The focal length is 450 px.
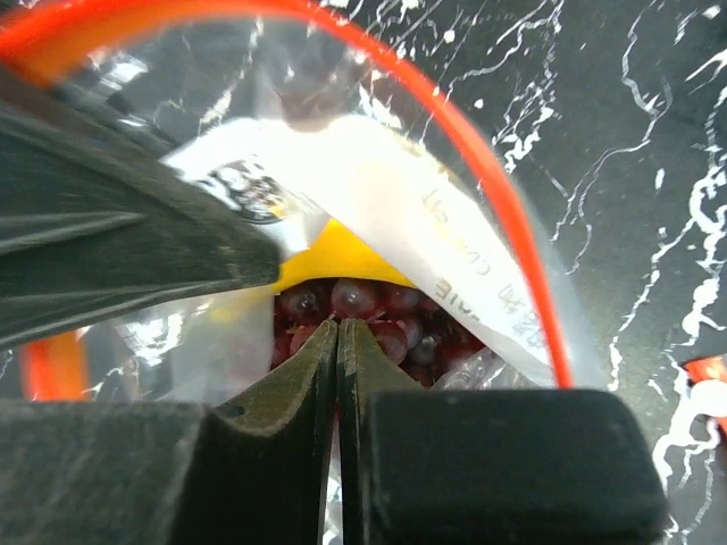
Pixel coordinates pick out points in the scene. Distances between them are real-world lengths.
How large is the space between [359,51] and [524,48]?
9.8 cm

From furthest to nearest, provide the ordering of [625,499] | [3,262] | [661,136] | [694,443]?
[661,136] > [694,443] > [3,262] > [625,499]

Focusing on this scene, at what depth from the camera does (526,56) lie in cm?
25.2

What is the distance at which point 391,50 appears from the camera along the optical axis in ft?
0.896

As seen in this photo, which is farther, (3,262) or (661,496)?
(3,262)

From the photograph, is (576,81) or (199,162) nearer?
(199,162)

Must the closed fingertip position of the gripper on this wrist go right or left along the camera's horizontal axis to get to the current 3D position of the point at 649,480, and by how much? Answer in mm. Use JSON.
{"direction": "right", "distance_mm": 28}

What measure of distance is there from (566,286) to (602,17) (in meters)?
0.153

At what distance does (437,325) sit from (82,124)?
14.3 centimetres

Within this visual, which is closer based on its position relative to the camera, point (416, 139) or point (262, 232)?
point (262, 232)

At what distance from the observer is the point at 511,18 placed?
0.258 meters

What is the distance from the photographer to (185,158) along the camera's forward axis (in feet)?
0.320

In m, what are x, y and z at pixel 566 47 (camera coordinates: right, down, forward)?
(0.113, -0.129, 0.248)

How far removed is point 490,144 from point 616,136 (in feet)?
0.212

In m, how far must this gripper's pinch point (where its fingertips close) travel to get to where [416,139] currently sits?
0.151

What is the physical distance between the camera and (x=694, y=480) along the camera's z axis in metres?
0.199

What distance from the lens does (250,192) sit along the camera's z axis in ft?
0.347

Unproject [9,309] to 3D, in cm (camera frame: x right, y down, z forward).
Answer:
(-7.8, 0.7, 9.7)

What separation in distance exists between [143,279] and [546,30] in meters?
0.257

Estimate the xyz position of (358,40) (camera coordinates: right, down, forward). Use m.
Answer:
(-0.004, -0.149, 0.279)

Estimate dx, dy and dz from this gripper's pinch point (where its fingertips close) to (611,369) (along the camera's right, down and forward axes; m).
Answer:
(0.129, 0.029, 0.068)

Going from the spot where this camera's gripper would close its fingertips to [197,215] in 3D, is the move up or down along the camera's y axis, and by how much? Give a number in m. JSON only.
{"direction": "up", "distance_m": 0.030}

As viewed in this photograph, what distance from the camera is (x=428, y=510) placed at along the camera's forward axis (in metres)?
0.032

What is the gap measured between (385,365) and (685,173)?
8.38 inches

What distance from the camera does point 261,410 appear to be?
0.239 ft

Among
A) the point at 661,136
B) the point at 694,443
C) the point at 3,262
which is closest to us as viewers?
the point at 3,262

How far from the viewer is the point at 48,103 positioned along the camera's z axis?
0.081 metres
